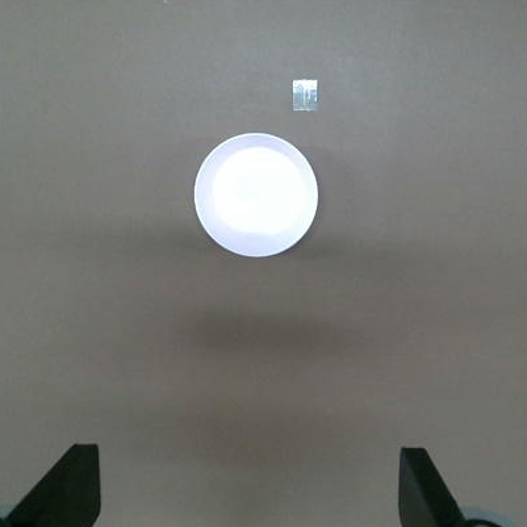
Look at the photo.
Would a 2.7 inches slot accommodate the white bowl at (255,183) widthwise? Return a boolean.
false
